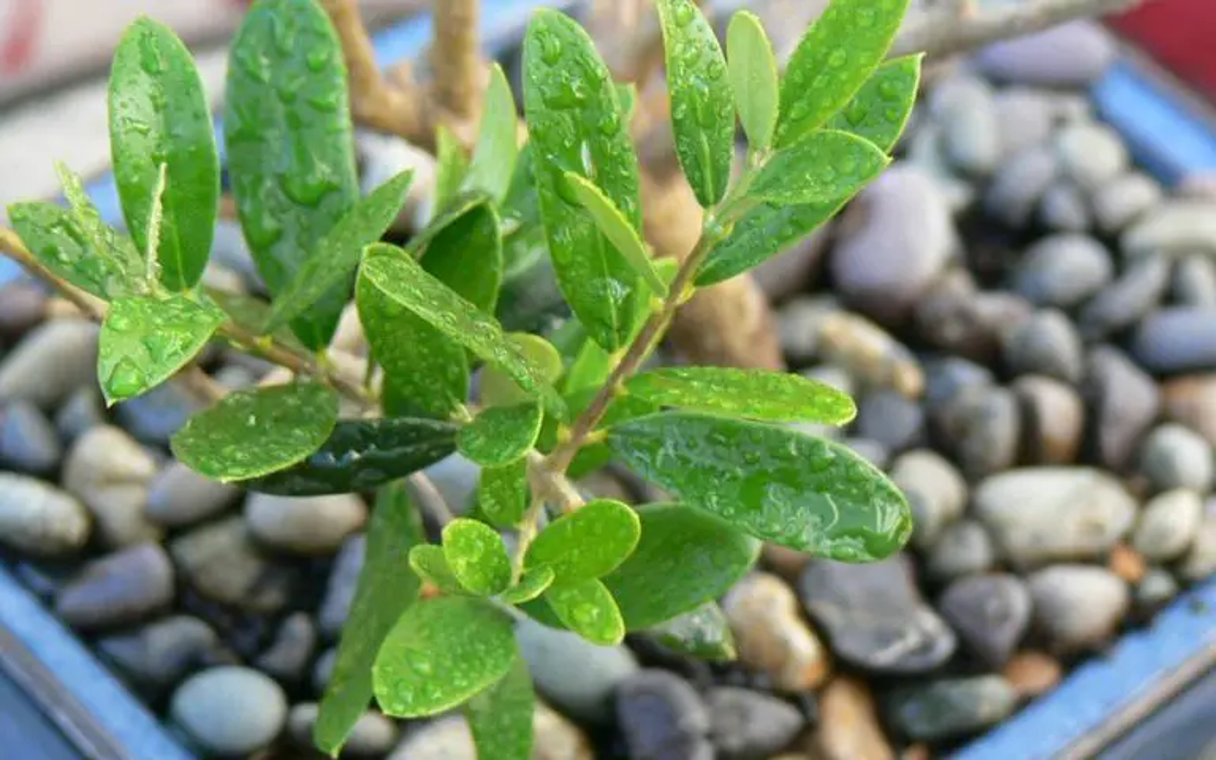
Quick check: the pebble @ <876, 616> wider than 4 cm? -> no
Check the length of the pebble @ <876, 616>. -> Maybe 2.6 cm.
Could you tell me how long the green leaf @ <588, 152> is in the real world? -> About 3.6 cm.
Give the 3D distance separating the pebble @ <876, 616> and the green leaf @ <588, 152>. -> Around 12.8 cm.
